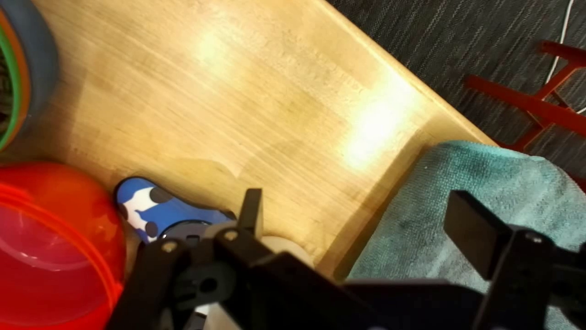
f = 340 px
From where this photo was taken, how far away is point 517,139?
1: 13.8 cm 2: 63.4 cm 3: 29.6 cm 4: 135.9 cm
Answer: 4
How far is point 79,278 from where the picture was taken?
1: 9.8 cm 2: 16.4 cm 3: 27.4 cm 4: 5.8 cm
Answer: 3
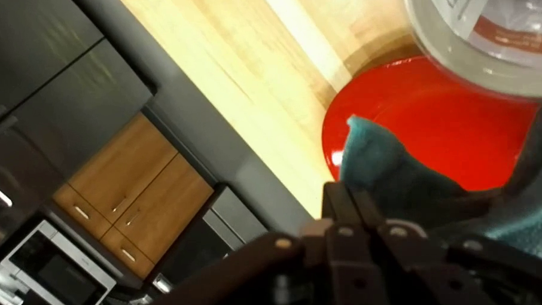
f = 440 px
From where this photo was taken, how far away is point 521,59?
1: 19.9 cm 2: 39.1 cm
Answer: 1
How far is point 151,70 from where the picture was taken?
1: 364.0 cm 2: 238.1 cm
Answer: 2
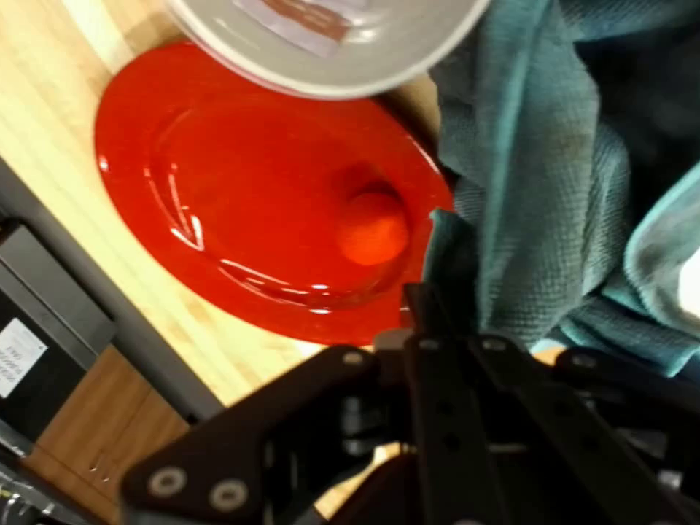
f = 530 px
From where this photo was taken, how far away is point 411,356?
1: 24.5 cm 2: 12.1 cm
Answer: 2
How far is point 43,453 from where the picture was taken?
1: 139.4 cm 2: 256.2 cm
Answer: 2
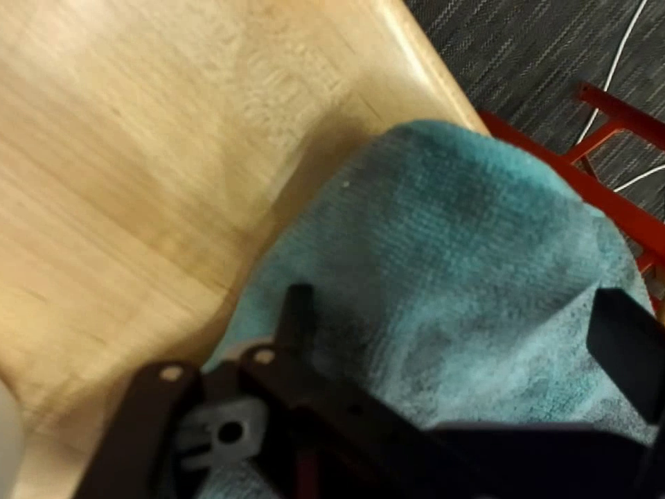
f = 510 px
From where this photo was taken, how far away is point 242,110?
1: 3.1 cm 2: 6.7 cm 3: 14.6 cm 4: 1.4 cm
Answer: 3
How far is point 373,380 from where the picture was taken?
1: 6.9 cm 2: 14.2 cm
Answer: 2
